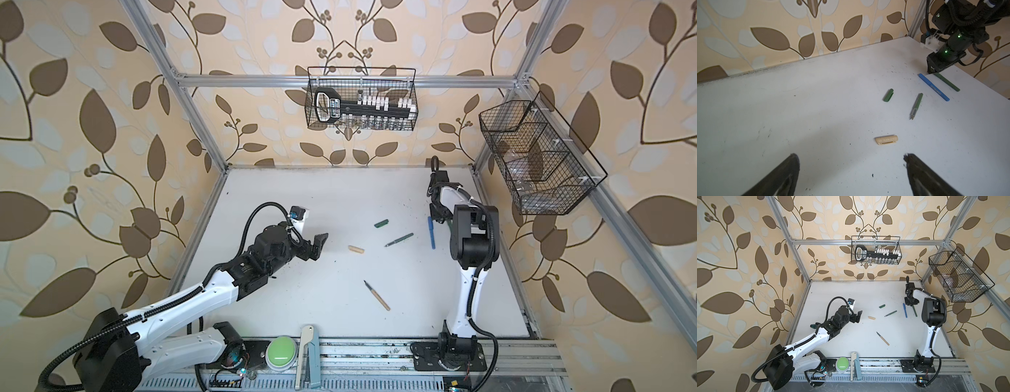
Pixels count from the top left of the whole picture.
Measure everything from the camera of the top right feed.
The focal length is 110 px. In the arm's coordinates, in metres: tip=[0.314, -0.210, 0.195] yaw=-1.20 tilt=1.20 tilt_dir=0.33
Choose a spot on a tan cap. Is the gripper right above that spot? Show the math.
Tan cap: pixel (886, 140)
Going straight down, the gripper lands at: (845, 185)
Error right in the image ≈ 0.102 m
Error up in the image ≈ 0.085 m
Image right, in the arm's axes = (cos(yaw), sin(yaw)) = (cos(-1.20), sin(-1.20)) = (0.362, -0.932)
Image up, in the arm's axes = (-sin(yaw), cos(yaw)) = (0.932, 0.362)
Move = error right * image right + error up * image up = 0.102 * (0.362, -0.932) + 0.085 * (0.932, 0.362) = (0.116, -0.064) m
New position = tip + move = (0.314, -0.210) + (0.116, -0.064) = (0.430, -0.274) m
Distance to move = sqrt(0.116^2 + (-0.064)^2) = 0.132 m
Lined up (within 0.02 m)? 0.132 >= 0.02, so no
